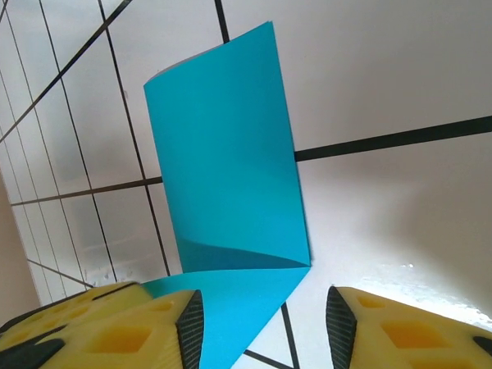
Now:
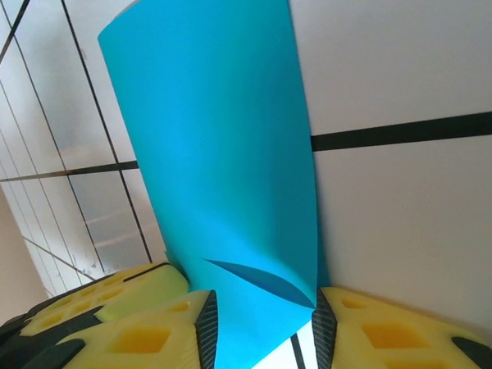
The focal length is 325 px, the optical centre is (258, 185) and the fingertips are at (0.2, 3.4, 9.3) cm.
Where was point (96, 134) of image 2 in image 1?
[127, 156]
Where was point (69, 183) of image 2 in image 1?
[93, 200]
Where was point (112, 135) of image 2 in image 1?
[143, 156]
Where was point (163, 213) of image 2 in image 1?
[180, 219]
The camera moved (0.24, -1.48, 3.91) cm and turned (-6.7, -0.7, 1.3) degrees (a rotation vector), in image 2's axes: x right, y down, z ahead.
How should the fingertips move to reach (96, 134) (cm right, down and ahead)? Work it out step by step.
In image 1: (127, 156)
Lens distortion: small
With the camera's turn undone = (127, 156) rotated by (6.7, 0.7, -1.3) degrees = (128, 120)
Shift in x = 128 - 96 = 32 px
Pixels from centre = 128 - 258 = -130 px
Depth = (focal length * move right - pixels from centre * move ahead) / shift = (325 * 0.24 - (-130) * 3.91) / 32 = (78 - (-508.3)) / 32 = 586.3 / 32 = 18.3 cm
Right of the camera = (x - centre x) * depth / focal length = (96 - 258) * 18.3 / 325 = -9.1 cm
Down from the camera = (y - centre y) * depth / focal length = (134 - 185) * 18.3 / 325 = -2.9 cm
Offset = (right, down, depth) - fingertips = (-9.1, -2.9, 18.3) - (0.2, 3.4, 9.3) = (-9.3, -6.3, 9.0) cm
Would the fingertips close on that exact spot? no
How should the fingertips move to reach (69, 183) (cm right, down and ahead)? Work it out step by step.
In image 1: (93, 200)
Lens distortion: small
With the camera's turn undone = (93, 200) rotated by (6.7, 0.7, -1.3) degrees = (98, 166)
Shift in x = 98 - 69 = 29 px
Pixels from centre = 98 - 258 = -160 px
Depth = (focal length * move right - pixels from centre * move ahead) / shift = (325 * 0.24 - (-160) * 3.91) / 29 = (78 - (-625.6)) / 29 = 703.6 / 29 = 24.3 cm
Right of the camera ~ -14.3 cm
Down from the camera ~ -0.2 cm
Offset = (right, down, depth) - fingertips = (-14.3, -0.2, 24.3) - (0.2, 3.4, 9.3) = (-14.5, -3.6, 15.0) cm
Would the fingertips close on that exact spot? no
